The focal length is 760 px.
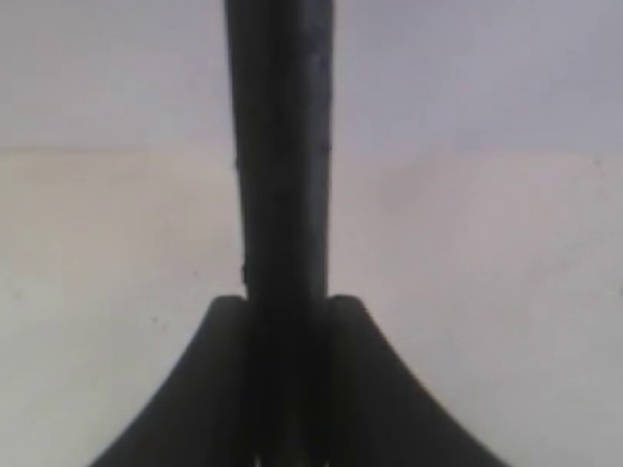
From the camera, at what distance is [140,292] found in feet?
0.48

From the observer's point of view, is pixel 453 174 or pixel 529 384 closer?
pixel 453 174

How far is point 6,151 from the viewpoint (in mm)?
120

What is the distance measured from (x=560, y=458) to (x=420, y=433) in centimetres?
13.3

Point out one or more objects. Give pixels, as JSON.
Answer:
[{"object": "brush", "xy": [276, 89]}]

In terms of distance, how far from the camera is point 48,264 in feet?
0.45

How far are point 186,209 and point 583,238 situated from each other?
0.240ft

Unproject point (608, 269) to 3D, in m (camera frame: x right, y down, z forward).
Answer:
(0.057, 0.007, 0.150)

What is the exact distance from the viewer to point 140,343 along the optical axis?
15.6 centimetres

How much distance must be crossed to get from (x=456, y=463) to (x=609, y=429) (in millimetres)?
131

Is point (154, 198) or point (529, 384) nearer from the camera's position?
point (154, 198)

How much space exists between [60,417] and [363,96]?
104 mm

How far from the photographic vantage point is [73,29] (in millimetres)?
106

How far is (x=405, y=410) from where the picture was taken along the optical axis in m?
0.09

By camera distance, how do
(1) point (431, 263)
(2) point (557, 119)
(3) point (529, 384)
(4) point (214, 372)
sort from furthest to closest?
1. (3) point (529, 384)
2. (1) point (431, 263)
3. (2) point (557, 119)
4. (4) point (214, 372)

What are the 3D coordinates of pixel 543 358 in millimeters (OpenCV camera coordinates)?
(50, 27, 168)

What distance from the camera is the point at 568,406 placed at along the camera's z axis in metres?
0.18

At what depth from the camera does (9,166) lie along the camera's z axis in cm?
12.2
